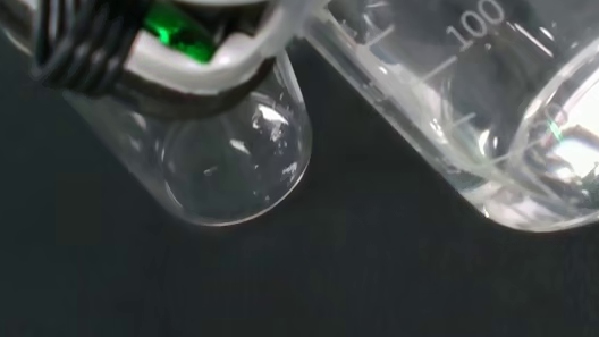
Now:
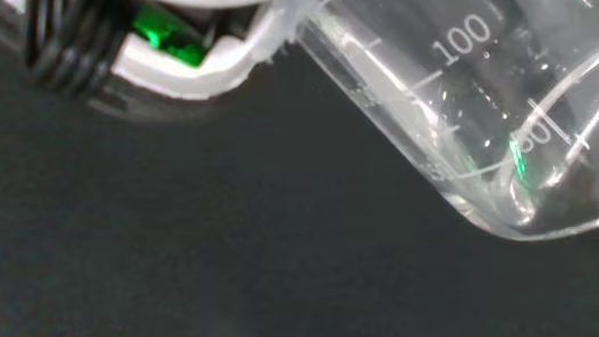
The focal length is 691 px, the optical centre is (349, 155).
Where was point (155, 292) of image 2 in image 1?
out of view
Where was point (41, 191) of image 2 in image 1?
out of view
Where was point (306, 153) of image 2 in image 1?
[376, 272]
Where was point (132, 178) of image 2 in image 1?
[211, 333]
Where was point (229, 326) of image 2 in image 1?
out of view
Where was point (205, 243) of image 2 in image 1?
out of view
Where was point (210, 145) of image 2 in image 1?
[281, 285]
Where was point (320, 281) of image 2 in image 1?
out of view
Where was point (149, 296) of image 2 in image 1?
out of view
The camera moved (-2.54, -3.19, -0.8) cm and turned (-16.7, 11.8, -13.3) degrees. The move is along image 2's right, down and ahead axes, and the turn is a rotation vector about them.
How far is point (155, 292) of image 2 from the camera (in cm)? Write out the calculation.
Match in image 1: out of view, so can't triangulate
Depth ≈ 22.1 cm
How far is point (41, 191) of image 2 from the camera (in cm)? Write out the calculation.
Match in image 1: out of view, so can't triangulate
Depth ≈ 22.4 cm
